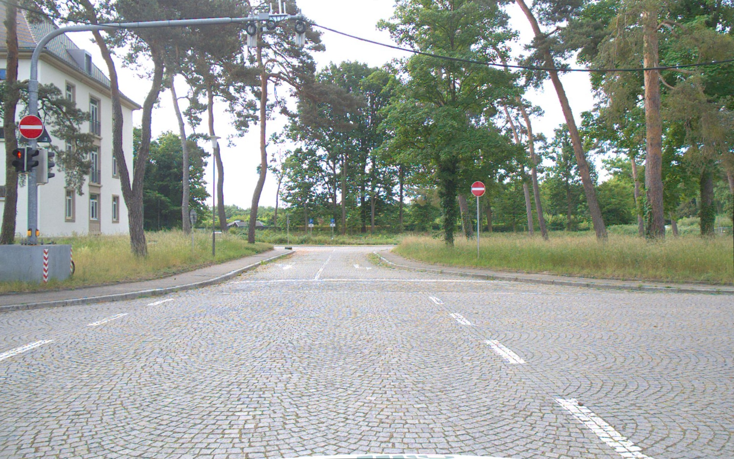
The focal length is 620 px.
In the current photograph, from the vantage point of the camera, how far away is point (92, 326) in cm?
970

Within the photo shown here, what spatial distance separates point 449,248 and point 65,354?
71.1 feet

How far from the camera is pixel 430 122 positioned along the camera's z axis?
2892cm

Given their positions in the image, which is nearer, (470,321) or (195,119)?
(470,321)

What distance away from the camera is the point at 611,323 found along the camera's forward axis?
10009mm

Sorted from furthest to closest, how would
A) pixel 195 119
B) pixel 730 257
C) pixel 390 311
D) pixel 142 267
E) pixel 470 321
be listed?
1. pixel 195 119
2. pixel 142 267
3. pixel 730 257
4. pixel 390 311
5. pixel 470 321

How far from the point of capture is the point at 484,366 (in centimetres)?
687

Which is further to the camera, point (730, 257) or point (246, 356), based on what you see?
point (730, 257)

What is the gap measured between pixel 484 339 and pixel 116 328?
5629 mm

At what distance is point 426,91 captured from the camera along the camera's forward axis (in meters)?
28.7

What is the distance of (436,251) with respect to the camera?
28795mm

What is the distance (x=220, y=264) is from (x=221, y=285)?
8.28 m

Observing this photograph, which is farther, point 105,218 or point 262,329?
point 105,218

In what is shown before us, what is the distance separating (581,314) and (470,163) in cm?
2203

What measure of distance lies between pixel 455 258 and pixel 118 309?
16479mm

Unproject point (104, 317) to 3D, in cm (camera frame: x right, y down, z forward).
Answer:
(-474, 154, 1090)

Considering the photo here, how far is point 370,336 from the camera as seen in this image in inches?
342

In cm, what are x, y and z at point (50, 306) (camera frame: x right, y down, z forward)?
(-697, 166, 1335)

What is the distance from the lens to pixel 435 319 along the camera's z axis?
34.5 feet

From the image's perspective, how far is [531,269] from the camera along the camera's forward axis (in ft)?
71.7

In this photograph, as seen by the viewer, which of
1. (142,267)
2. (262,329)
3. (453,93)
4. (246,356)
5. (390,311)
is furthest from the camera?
(453,93)

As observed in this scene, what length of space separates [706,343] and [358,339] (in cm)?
473

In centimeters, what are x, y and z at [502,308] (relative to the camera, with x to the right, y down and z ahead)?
(254, 155, 1214)
